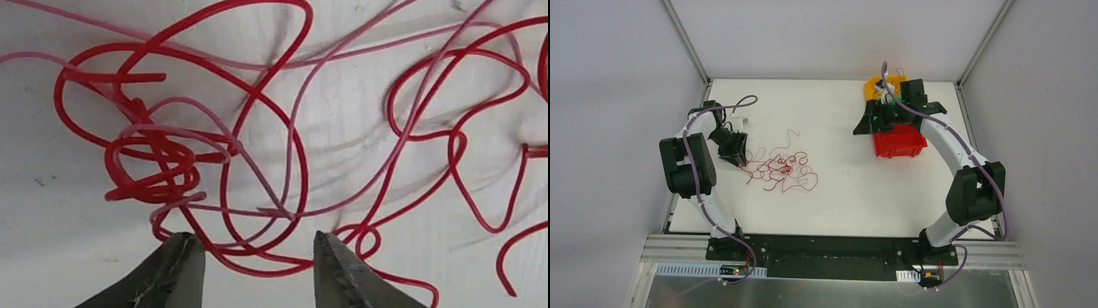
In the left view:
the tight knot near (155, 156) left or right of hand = Left.
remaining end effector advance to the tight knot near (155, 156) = 1.9 centimeters.
